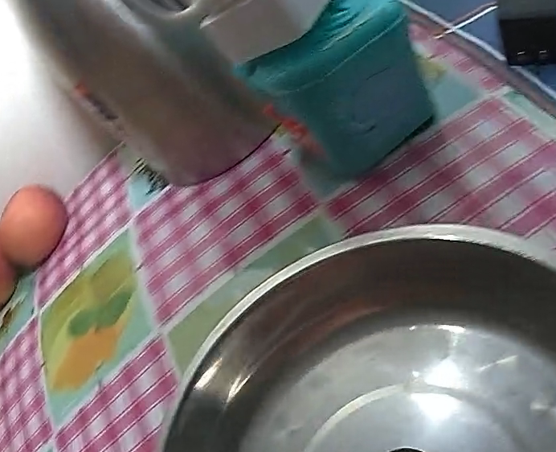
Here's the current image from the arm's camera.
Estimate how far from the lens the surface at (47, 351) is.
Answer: 36.5 cm
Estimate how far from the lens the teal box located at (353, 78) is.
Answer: 23.7 cm
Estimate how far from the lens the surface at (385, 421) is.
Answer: 19.9 cm
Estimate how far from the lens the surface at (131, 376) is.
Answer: 29.7 cm
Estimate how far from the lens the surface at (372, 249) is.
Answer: 21.5 cm
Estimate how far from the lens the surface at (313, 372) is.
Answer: 22.9 cm
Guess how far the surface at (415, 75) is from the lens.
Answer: 25.8 cm
